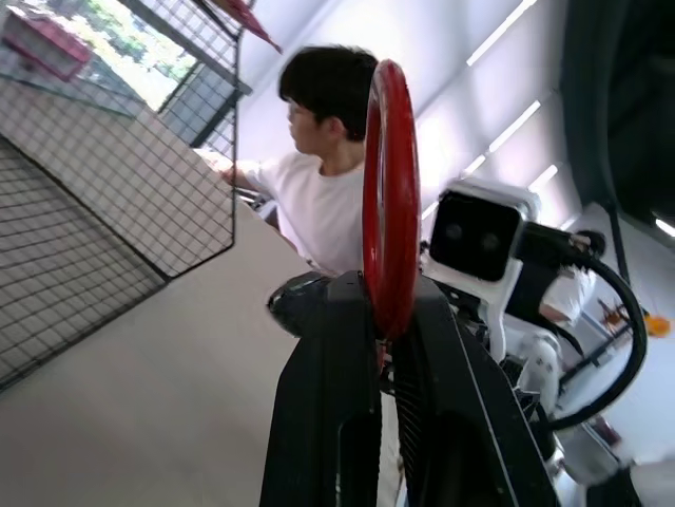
**Compared to point 424,355, how much farther from the lens is point 597,485? No need to be exact. Don't use digits.**
Twenty-nine centimetres.

**In this picture, how far from the camera is point 408,127? No need to be exact. Don't use digits.**
Six centimetres.

**camera to the white shirt near 326,190 distance pls
No need to be exact. Don't use digits.**
Ninety-eight centimetres.

**Depth of point 98,345 from the viewer? No need to be exact. Don't use digits.**
Twenty-seven centimetres.

**How much is the distance from point 98,345 to the white shirt near 326,190? No need to be exact. Don't use digits.**
Seventy-five centimetres.

**Estimate depth: point 628,474. No need to be exact. Don't use digits.**
Thirty-four centimetres.

